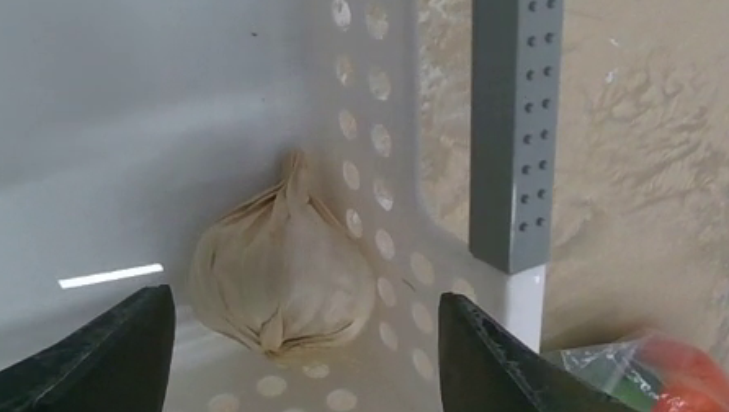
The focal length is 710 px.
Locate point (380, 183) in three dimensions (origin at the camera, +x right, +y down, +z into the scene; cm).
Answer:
(0.4, -0.6, 18.0)

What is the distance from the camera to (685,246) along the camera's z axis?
0.331 meters

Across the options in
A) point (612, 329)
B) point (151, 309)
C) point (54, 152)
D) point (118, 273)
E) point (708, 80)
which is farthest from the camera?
point (612, 329)

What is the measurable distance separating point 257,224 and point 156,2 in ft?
0.204

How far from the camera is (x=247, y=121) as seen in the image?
196 millimetres

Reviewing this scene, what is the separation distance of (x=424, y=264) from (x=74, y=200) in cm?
9.0

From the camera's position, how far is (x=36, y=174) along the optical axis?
171mm

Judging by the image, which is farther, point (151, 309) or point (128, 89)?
point (128, 89)

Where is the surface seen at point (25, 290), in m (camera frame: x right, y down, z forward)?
(-0.089, 0.022, 0.181)

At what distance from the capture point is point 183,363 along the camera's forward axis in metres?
0.216

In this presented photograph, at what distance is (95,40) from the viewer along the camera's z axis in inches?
6.56

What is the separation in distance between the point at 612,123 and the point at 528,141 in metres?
0.155

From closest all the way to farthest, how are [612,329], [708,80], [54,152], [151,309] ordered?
[151,309], [54,152], [708,80], [612,329]

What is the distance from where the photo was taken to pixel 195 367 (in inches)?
8.55

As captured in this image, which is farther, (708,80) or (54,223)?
(708,80)

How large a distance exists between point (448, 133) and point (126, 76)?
10.8 cm

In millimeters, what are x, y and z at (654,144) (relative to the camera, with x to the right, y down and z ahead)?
(119, -25, 293)

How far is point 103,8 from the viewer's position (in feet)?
0.541

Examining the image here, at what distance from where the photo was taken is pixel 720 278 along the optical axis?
357 millimetres

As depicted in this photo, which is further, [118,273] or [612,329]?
[612,329]

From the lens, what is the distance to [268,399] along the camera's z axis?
8.11 inches

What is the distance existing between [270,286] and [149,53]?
0.066 meters

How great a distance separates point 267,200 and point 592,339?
0.620 ft
